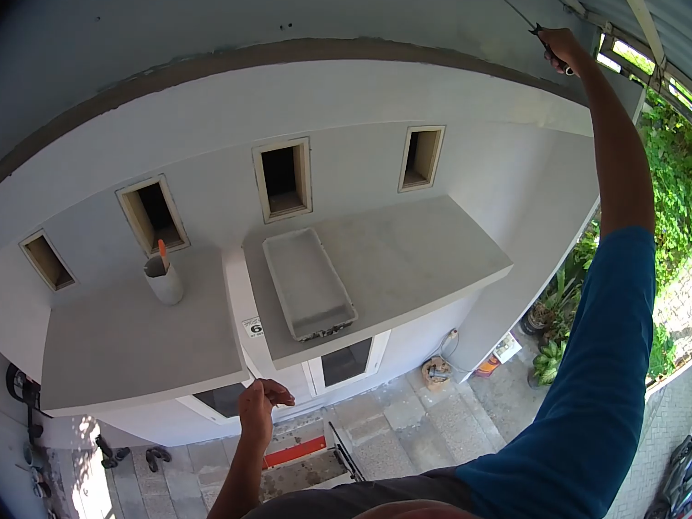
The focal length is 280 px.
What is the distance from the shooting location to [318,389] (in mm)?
1994

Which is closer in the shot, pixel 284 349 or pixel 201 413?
pixel 284 349

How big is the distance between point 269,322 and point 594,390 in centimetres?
62.1

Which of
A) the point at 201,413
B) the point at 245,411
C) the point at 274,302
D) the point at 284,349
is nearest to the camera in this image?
the point at 245,411

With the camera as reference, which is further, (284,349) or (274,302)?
(274,302)

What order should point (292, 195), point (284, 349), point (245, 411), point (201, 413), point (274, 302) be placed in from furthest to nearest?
point (201, 413) → point (292, 195) → point (274, 302) → point (284, 349) → point (245, 411)

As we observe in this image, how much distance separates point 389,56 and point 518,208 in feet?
3.675

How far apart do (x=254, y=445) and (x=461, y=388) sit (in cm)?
274.6

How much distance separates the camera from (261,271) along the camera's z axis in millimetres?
713

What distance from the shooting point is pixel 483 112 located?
0.382 m

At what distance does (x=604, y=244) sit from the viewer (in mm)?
202

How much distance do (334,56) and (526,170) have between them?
1.075m

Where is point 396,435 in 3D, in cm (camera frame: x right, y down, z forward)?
(44.3, 163.2, 221.3)

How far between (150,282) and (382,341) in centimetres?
153.5

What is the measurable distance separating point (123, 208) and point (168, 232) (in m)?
0.184

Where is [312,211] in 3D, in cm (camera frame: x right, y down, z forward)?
(-10.3, -14.7, 85.9)

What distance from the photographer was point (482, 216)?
118.9cm

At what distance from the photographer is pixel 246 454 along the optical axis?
0.359 m

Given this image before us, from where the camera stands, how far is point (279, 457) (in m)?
0.821

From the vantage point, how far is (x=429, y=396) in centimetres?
246.8

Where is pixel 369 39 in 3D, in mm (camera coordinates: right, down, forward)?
(49, -557, 551)

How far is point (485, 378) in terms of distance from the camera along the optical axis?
103.20 inches
